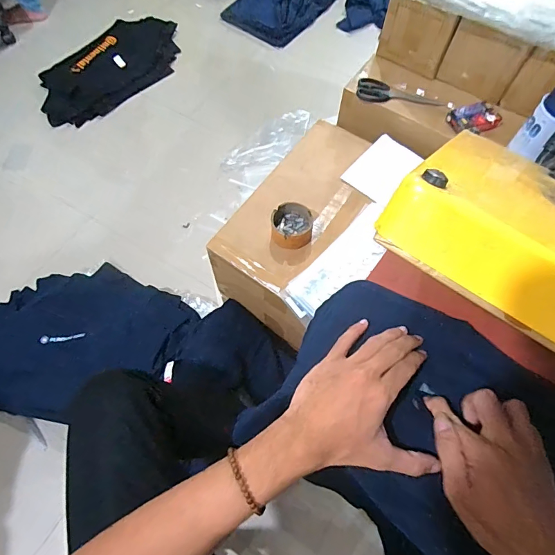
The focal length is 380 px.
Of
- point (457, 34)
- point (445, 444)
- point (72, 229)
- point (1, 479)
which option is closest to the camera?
point (445, 444)

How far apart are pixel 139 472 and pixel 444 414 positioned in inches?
17.00

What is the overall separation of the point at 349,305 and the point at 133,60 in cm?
159.1

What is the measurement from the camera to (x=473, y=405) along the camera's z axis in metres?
0.382

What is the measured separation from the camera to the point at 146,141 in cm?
165.1

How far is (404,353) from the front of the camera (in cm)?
40.6

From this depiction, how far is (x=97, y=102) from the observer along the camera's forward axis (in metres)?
1.523

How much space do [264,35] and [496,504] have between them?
1821 mm

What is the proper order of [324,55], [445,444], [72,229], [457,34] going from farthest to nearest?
[324,55] > [72,229] > [457,34] > [445,444]

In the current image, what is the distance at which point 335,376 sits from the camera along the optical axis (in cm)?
38.7

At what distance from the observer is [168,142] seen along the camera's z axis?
5.592 feet

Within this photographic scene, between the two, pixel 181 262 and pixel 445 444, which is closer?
pixel 445 444

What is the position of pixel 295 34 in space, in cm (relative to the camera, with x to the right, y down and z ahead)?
(8.0, -107.3, 167.8)

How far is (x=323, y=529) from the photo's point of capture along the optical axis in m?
1.014

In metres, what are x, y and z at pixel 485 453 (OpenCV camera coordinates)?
(0.188, 0.160, 0.356)

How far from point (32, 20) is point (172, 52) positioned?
55.7 centimetres

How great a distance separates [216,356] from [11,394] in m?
0.769

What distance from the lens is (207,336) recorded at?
0.912 m

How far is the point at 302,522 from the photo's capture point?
1.024 metres

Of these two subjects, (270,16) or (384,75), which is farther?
(270,16)

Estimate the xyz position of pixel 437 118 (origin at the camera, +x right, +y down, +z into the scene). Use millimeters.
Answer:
(349, -346, 839)

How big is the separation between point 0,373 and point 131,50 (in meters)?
1.332

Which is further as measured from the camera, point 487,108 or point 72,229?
point 72,229
